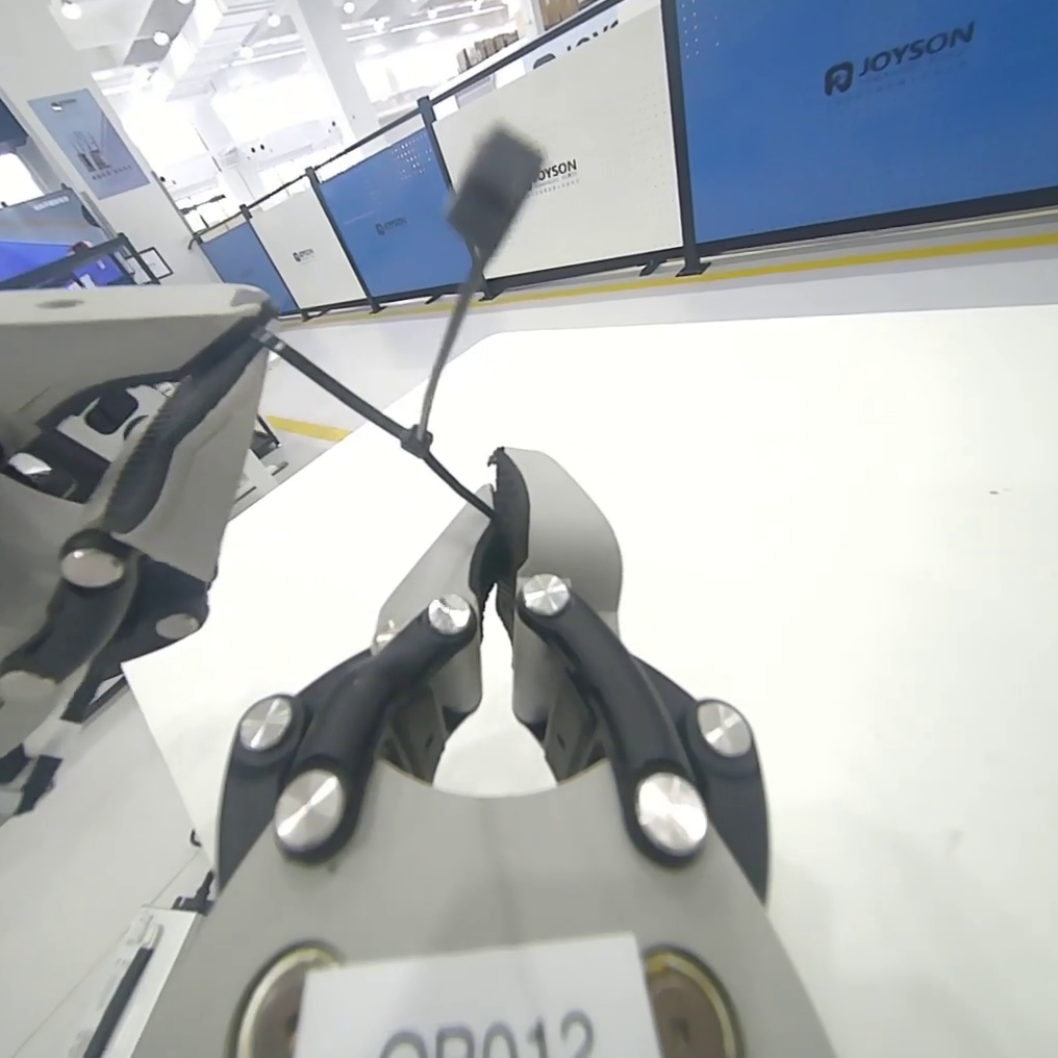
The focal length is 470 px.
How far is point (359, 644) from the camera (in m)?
0.311
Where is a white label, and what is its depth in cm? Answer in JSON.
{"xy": [570, 1002], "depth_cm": 4.4}
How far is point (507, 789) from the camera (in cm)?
21.4
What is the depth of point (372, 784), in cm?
6.2
